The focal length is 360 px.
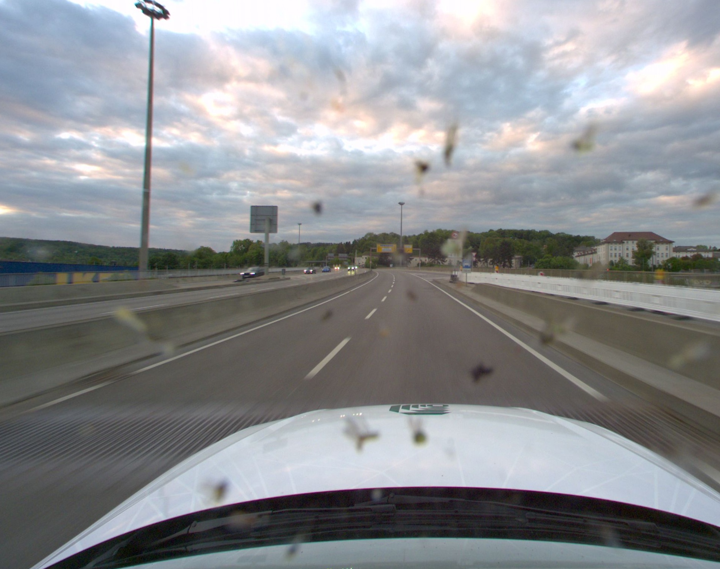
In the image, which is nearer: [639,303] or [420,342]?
[420,342]

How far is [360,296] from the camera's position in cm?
2068

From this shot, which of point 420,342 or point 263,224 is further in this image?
point 263,224

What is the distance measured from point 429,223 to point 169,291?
62.7ft

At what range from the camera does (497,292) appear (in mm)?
13874

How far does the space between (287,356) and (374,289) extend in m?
20.2

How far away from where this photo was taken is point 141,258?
145 ft

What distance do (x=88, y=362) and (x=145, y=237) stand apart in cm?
4265

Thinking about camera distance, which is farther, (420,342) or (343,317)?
(343,317)

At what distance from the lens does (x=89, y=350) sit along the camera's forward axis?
7.03 m

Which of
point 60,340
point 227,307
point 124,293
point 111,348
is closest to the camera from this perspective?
point 60,340

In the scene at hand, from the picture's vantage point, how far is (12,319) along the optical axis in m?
12.4

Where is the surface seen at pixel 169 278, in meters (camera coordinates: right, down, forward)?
(-22.20, -0.89, 47.35)

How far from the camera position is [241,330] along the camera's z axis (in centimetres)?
1024

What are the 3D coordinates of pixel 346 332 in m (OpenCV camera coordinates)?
(-0.26, 1.16, 9.11)

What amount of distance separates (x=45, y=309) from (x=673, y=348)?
63.3 feet

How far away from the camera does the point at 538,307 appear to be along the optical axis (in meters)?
9.15

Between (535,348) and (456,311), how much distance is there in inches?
240

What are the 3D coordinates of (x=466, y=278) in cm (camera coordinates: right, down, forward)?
(1034, -55, 3356)

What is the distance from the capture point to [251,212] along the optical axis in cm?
4196

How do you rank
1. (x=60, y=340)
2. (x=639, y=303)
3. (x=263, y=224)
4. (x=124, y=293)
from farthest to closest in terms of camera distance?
(x=263, y=224) > (x=124, y=293) > (x=639, y=303) > (x=60, y=340)

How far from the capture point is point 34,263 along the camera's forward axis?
64.5 m

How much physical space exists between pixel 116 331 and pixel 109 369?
141 centimetres
